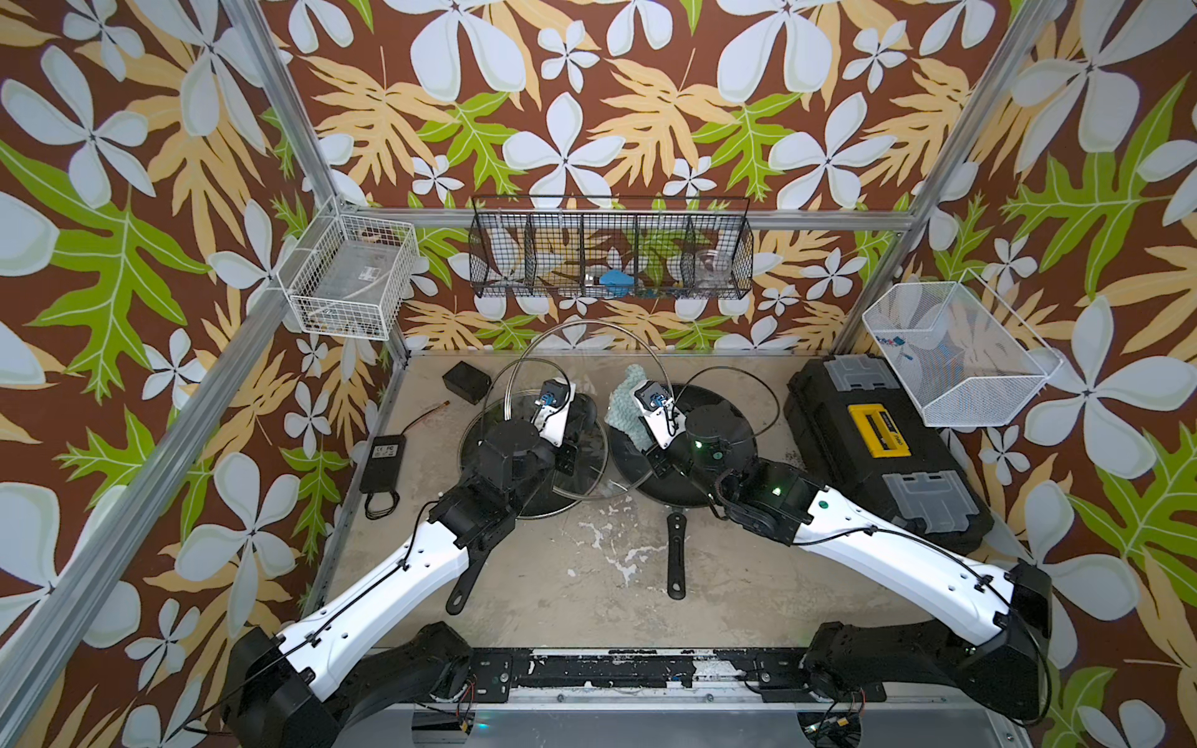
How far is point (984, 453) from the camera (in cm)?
79.1
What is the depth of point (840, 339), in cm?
122.1
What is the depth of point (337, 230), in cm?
91.1
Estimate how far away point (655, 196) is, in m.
0.93
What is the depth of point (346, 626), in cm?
43.0
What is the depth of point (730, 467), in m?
0.52
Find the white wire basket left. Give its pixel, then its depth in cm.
(350, 275), 87.1 cm
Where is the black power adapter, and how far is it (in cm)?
(384, 465), 100.1 cm
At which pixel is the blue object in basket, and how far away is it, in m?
(618, 282), 0.952 m
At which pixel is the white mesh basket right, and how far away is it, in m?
(965, 358), 0.832 m
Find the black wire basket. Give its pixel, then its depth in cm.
(618, 249), 102.0 cm
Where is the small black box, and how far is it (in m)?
(472, 386), 1.100 m
